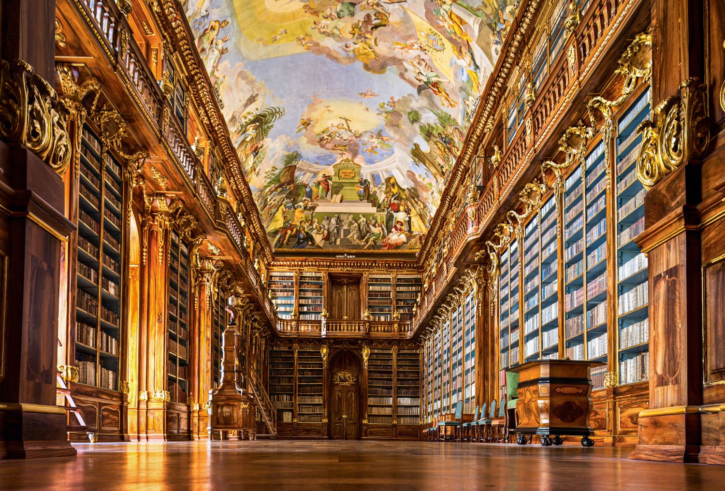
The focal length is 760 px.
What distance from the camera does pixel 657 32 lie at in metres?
5.32

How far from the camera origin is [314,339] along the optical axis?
29.3 metres

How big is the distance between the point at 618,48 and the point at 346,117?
16.8 m

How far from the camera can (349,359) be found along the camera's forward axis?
30.3m

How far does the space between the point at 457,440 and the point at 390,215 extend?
41.7ft

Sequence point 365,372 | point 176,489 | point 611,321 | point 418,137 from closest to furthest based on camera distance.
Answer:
point 176,489, point 611,321, point 418,137, point 365,372

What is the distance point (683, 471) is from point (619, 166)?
6494 mm

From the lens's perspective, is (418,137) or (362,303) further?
(362,303)

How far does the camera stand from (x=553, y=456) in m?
5.27

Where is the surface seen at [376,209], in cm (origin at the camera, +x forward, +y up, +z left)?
(2983, 144, -56)

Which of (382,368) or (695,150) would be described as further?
(382,368)

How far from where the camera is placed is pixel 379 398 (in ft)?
97.1

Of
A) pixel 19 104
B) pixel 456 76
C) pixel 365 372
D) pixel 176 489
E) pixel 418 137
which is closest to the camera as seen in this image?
pixel 176 489

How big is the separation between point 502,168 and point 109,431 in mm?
8040

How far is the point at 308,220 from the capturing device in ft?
98.3

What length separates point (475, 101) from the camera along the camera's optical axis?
60.8ft

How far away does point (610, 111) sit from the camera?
9375 millimetres

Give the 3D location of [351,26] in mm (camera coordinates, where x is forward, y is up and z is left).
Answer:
(19484, 5640, 293)

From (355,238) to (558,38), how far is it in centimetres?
1871

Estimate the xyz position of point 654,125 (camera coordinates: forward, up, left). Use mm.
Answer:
(4984, 789, -1924)

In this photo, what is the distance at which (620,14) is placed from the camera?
26.1 ft

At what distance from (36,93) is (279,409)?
2579 centimetres

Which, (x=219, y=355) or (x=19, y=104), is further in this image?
(x=219, y=355)
